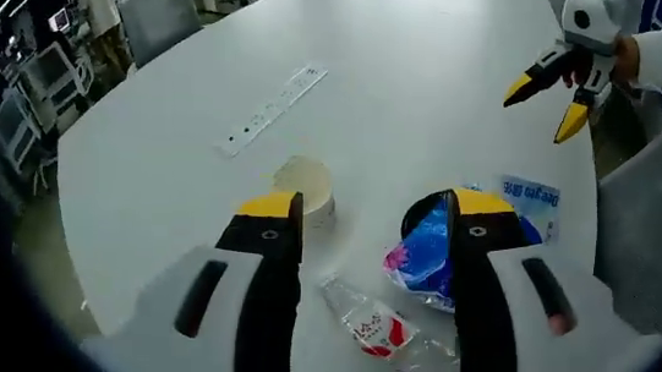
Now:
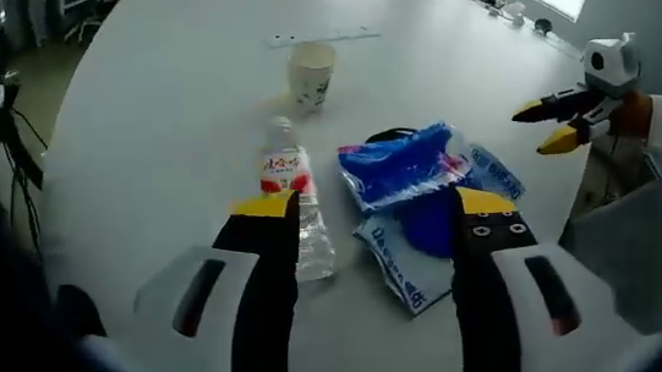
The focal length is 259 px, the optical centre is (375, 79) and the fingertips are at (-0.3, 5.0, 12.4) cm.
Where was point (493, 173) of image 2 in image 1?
[530, 195]
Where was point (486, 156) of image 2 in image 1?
[519, 183]
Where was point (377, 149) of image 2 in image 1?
[419, 245]
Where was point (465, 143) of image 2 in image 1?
[490, 175]
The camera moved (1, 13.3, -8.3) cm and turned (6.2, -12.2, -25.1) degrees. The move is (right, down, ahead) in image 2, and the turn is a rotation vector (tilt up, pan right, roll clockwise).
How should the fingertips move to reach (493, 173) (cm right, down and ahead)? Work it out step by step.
Match in image 1: (530, 195)
Lens distortion: too large to triangulate
Depth by eye: about 28.5 cm
Right of the camera: about 14.9 cm
Down from the camera: about 11.8 cm
From the fingertips = (right, down, depth) - fingertips = (14.9, 11.8, 28.5) - (-0.3, 5.0, 12.4) = (15.2, 6.8, 16.1) cm
Between the fingers? no
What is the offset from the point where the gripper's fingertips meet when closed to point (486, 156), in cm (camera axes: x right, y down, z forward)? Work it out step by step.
Match in image 1: (519, 183)
Lens distortion: too large to triangulate
Depth by eye: about 30.1 cm
Right of the camera: about 14.3 cm
Down from the camera: about 9.9 cm
From the fingertips = (right, down, depth) - fingertips = (14.3, 9.9, 30.1) - (-0.3, 5.0, 12.4) = (14.6, 4.9, 17.7) cm
Between the fingers? no
